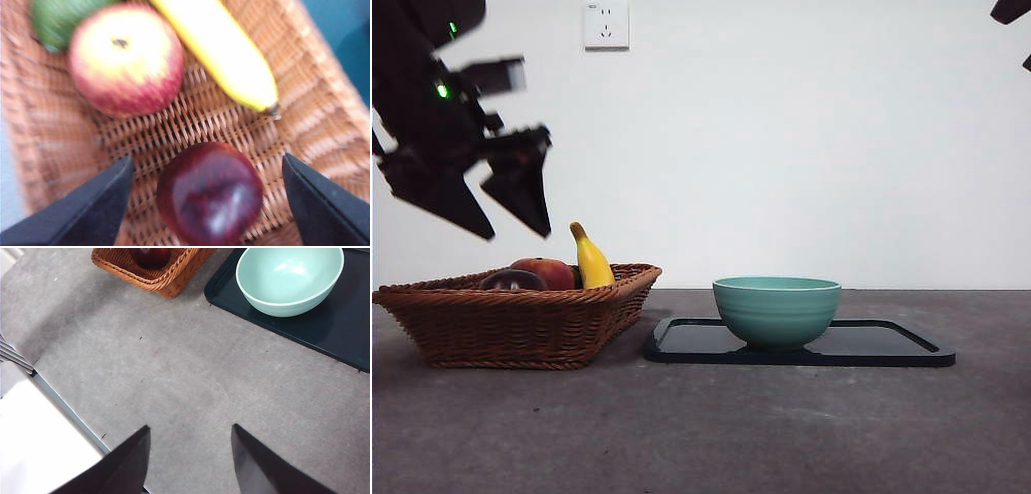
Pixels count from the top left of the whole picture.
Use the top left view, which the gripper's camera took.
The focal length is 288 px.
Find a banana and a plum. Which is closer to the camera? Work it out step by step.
Banana: pixel (194, 20), depth ≈ 20.4 cm
Plum: pixel (210, 191), depth ≈ 14.9 cm
Depths: 14.9 < 20.4
Answer: plum
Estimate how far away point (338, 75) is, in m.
0.182
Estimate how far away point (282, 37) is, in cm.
20.4
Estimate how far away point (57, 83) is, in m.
0.204
